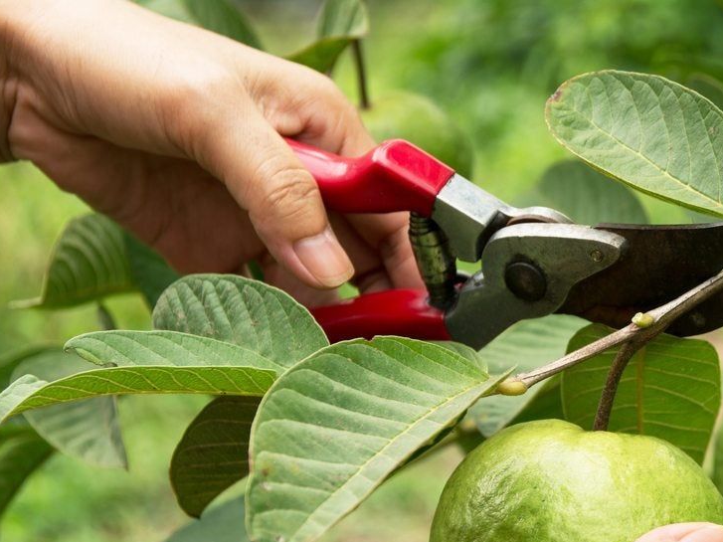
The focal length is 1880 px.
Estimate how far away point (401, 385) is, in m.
0.530
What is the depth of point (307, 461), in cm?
49.8
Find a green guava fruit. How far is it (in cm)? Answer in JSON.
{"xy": [580, 530], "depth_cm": 55.5}
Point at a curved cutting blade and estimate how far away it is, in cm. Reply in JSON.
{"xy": [666, 276], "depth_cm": 60.6}
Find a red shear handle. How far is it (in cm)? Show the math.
Location: (377, 178)
Opposite edges: (303, 165), (448, 181)
Span in pixels = √((448 - 303)² + (181 - 165)²) = 146 px
Actual span ≈ 5.0 cm
Depth = focal length × actual span / span in pixels = 1880 × 5.0 / 146 = 64.4 cm
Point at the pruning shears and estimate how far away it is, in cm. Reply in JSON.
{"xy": [516, 256], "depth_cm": 62.9}
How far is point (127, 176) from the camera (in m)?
0.769
